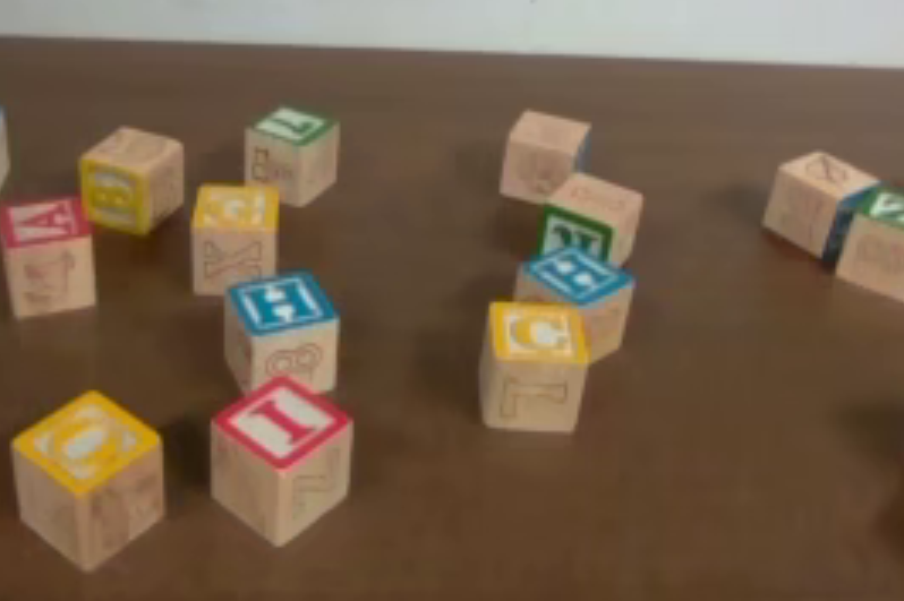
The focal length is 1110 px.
**How wide is the wooden cube near [86, 453] from the gripper's point of view? In centimetres, please. Number only.**
4.3

**What depth would a depth sensor at the camera report for the wooden cube near [86, 453]? In centimetres, please. Number only.**
30.2

